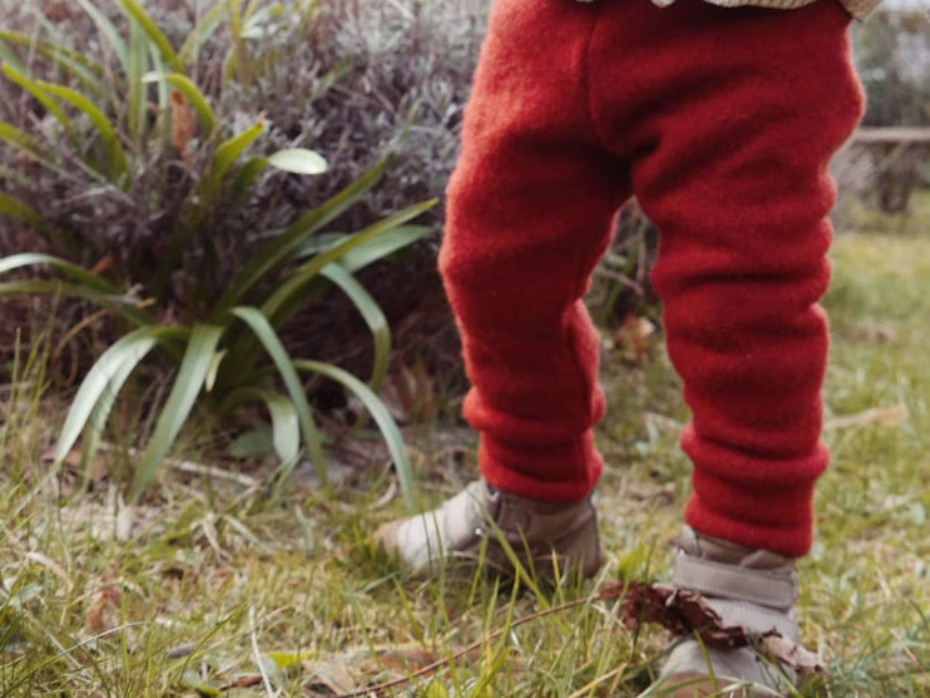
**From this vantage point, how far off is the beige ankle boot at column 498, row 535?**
115 cm.

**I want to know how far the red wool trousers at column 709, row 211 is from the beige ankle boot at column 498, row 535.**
25 cm.

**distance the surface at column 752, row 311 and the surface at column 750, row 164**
8 cm.

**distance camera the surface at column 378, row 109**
155 cm.

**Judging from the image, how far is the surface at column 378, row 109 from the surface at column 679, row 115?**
53 cm.

